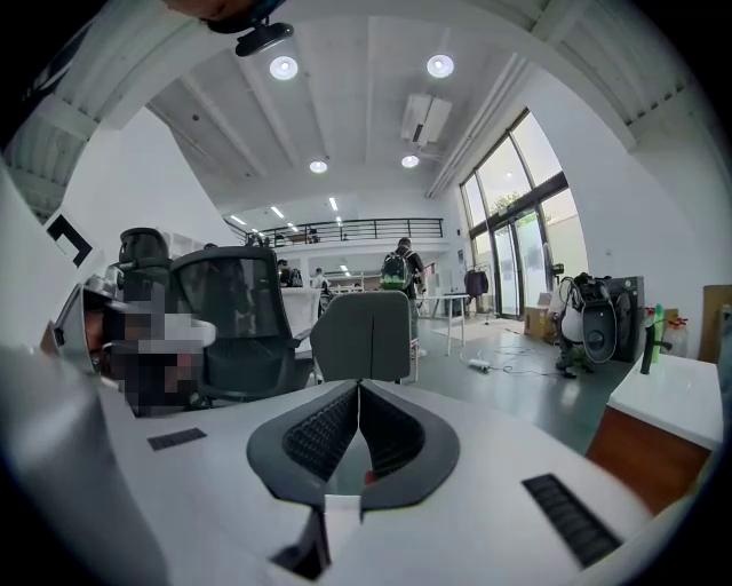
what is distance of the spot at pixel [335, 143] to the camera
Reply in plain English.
The photo places the spot at pixel [335, 143] at a depth of 12.6 feet.
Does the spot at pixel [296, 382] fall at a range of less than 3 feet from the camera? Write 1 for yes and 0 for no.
1
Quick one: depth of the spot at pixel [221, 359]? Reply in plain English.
The spot at pixel [221, 359] sits 1.9 feet from the camera.
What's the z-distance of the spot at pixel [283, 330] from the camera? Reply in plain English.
In this image, the depth of the spot at pixel [283, 330] is roughly 2.0 feet.
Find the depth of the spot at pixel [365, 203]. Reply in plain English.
Measured from the camera, the spot at pixel [365, 203] is 16.7 feet away.
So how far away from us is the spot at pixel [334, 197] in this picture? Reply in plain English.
The estimated depth of the spot at pixel [334, 197] from the camera is 16.5 feet.
